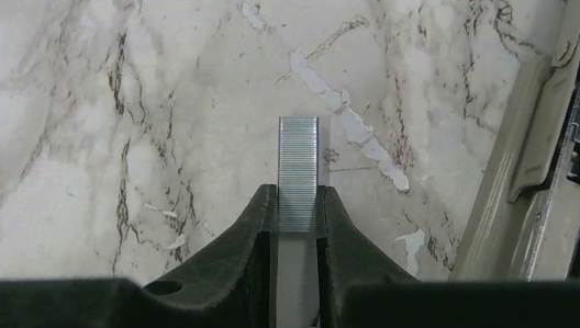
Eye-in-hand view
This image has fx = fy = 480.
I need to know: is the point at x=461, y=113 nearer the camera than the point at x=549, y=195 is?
nope
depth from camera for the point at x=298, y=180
around 15.6 cm
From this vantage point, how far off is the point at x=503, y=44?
around 15.7 cm
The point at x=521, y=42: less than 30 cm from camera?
yep
